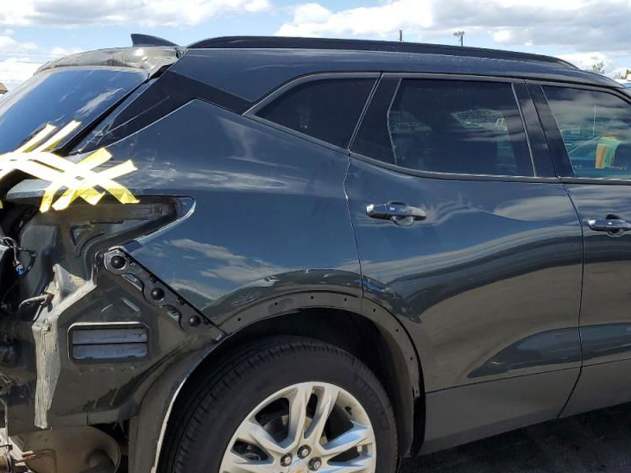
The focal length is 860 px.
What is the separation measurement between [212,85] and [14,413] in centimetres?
126

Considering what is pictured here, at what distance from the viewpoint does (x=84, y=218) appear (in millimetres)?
2653

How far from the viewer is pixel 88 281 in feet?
8.64

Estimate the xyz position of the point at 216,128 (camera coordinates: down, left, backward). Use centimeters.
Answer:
(-36, 33, -296)

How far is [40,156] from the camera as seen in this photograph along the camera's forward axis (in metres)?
2.83

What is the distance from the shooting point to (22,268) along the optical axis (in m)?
2.74

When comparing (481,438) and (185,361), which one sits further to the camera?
(481,438)

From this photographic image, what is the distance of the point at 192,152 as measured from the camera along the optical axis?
287cm

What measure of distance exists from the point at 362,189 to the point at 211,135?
1.91 ft

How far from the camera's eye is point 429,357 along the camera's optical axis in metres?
3.21

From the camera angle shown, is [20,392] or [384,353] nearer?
[20,392]

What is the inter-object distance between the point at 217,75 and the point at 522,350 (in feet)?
5.30

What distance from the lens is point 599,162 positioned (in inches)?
151

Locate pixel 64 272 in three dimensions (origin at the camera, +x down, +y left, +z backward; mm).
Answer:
(110, 757, -2662)

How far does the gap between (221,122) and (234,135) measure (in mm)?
59

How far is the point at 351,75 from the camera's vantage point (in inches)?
130

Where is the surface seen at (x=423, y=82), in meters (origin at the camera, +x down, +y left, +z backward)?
(-0.62, -0.43, -3.46)

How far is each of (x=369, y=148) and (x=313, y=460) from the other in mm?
1150

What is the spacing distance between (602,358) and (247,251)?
180 centimetres

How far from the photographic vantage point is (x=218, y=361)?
2.91 meters
